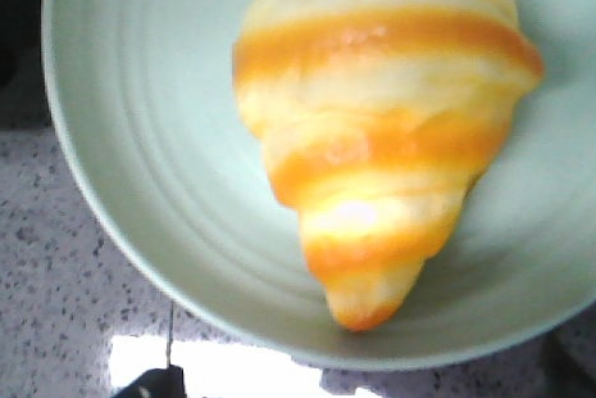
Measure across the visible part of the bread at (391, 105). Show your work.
Actual size ≈ 7.6 cm
Endpoints: (264, 161), (532, 45)
Size in the image = sqrt((532 - 264)^2 + (161 - 45)^2) = 292 px
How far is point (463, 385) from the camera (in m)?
0.196
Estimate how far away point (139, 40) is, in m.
0.203
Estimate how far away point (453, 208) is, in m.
0.166
